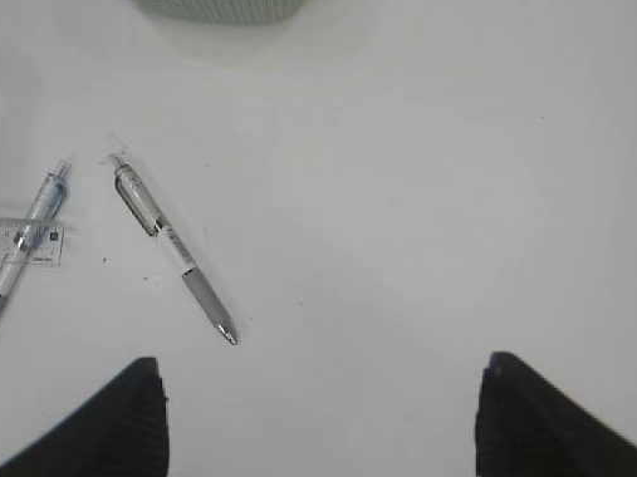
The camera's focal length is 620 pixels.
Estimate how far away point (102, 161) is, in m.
0.41
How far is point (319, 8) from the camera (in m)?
0.43
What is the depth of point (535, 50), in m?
0.42
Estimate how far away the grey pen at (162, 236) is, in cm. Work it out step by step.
Real span ~ 15.1 cm
Edge pixels: (109, 156), (235, 344)
Apparent span = sqrt((235 - 109)**2 + (344 - 156)**2) = 226 px
Depth = focal length * real span / apparent span = 620 * 15.1 / 226 = 41.4 cm
